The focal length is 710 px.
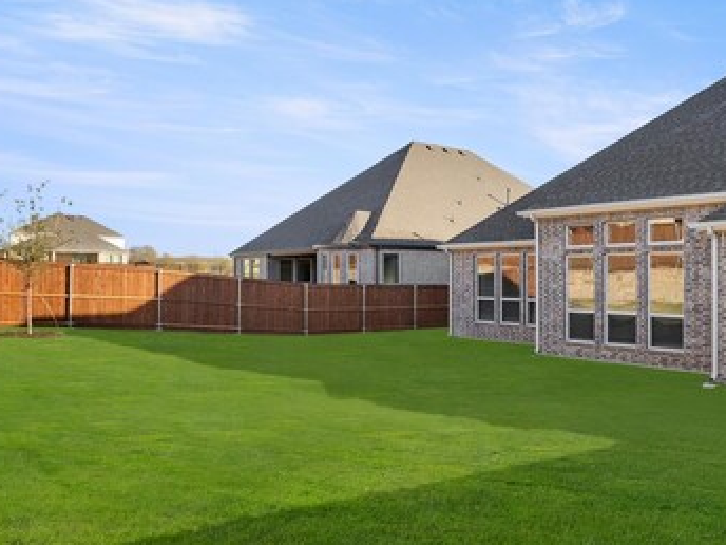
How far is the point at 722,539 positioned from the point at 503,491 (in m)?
1.81

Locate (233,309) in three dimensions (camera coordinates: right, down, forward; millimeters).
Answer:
(-4527, 1334, 26610)

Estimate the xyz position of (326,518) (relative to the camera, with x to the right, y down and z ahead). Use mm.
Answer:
(-245, 1760, 5183)

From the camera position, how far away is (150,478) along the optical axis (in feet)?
21.5

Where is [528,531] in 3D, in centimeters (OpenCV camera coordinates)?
(113, 177, 472)

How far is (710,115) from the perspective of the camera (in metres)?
16.5

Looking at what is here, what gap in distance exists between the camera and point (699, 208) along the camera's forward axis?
45.6 ft

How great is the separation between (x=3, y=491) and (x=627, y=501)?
5.00 m

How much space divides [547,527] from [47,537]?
333 cm

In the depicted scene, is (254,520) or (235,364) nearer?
(254,520)

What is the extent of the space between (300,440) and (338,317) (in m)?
19.0

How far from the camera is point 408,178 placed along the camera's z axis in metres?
34.7

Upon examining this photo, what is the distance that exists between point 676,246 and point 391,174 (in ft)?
72.0

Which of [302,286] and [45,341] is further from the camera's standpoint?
[302,286]

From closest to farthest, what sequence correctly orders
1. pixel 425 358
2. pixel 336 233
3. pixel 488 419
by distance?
pixel 488 419, pixel 425 358, pixel 336 233

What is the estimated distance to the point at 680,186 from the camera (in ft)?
47.2

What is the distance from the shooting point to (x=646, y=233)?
15.0 m

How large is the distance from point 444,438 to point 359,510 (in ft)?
9.29

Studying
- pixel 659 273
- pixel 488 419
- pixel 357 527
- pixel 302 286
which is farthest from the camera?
pixel 302 286

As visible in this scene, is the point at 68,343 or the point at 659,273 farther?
the point at 68,343

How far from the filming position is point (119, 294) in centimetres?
2514

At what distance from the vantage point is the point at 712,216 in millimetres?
12857

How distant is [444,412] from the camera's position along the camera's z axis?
9.90 metres
